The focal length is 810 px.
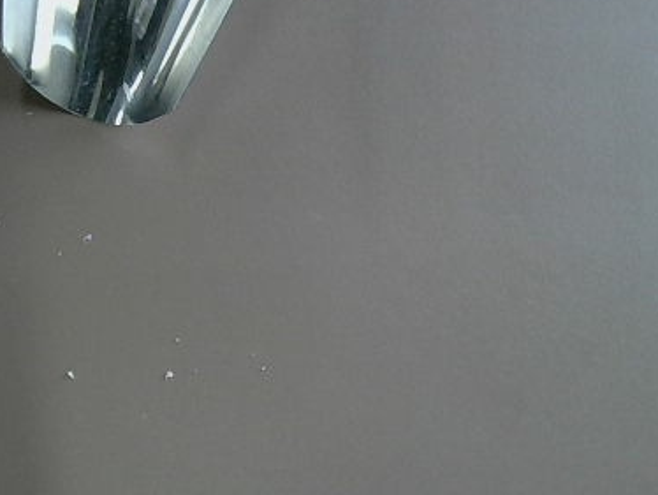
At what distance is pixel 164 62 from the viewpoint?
29.8cm

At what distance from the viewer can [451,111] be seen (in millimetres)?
337

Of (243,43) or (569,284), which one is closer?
(243,43)

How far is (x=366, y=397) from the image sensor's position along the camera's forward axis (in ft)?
1.104

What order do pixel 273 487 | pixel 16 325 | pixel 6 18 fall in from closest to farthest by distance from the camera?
1. pixel 6 18
2. pixel 16 325
3. pixel 273 487

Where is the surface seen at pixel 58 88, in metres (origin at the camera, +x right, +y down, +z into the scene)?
(-0.101, -0.060, 0.297)

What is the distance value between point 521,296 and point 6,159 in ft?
0.707

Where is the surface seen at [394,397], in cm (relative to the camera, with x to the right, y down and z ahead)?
(2.7, 6.2, 33.9)

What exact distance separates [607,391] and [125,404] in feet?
0.657

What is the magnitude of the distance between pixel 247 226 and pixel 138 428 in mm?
93

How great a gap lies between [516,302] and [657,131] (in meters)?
0.092

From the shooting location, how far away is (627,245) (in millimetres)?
352

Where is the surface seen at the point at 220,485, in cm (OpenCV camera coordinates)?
(-4.4, 9.7, 32.8)

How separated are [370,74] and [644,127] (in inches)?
4.59

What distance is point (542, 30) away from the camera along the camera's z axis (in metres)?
0.341

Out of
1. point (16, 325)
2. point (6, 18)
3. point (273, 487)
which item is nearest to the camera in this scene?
point (6, 18)

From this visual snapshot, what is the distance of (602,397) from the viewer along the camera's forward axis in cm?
35.3

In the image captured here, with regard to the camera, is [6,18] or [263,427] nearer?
[6,18]

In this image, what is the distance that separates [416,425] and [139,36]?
0.190 meters

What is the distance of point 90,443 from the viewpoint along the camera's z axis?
1.045 ft

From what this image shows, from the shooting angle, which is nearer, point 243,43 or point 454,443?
point 243,43

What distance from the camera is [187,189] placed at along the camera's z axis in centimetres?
32.1

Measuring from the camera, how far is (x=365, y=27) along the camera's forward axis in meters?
0.329
